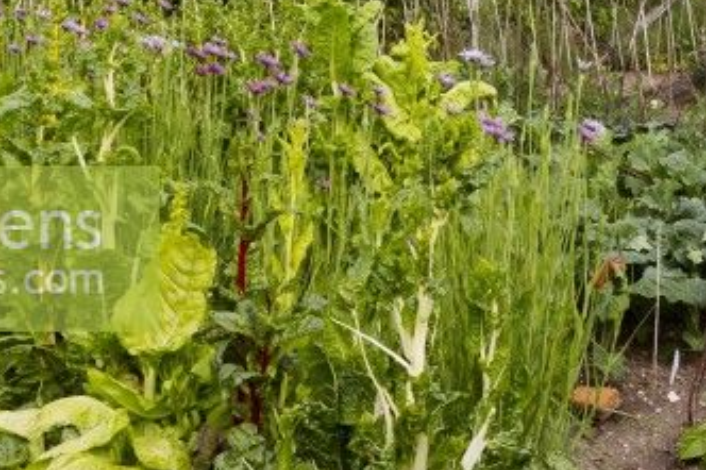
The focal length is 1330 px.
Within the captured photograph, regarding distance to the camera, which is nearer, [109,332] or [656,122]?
[109,332]

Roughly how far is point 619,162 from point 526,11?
3.29m

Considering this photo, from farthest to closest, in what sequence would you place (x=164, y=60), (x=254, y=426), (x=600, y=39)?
(x=600, y=39) > (x=164, y=60) > (x=254, y=426)

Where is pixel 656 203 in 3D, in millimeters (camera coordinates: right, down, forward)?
(1169, -120, 5072)

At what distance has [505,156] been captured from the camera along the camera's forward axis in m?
4.18

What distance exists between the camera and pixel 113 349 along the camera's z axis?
3.55 metres

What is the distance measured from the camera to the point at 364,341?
2804 mm

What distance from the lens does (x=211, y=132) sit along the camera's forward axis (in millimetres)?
4984

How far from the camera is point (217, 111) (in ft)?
18.5

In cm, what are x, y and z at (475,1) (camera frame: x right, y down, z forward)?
(73, -141, 794)

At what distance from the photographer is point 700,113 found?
6500mm

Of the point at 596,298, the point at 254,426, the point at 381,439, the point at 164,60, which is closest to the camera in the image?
the point at 381,439

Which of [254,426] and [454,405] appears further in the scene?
[254,426]

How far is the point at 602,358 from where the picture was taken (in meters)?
4.55

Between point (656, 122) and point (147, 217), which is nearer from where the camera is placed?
point (147, 217)

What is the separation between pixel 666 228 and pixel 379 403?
2.43 meters

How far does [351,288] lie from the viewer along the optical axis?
266 centimetres

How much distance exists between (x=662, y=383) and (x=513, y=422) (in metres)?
1.86

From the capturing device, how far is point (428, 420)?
8.85 feet

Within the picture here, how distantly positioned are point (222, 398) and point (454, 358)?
23.1 inches

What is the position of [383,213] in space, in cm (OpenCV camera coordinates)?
(7, -4, 279)

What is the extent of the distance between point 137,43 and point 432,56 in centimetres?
296

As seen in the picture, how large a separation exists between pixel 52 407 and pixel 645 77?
567 cm
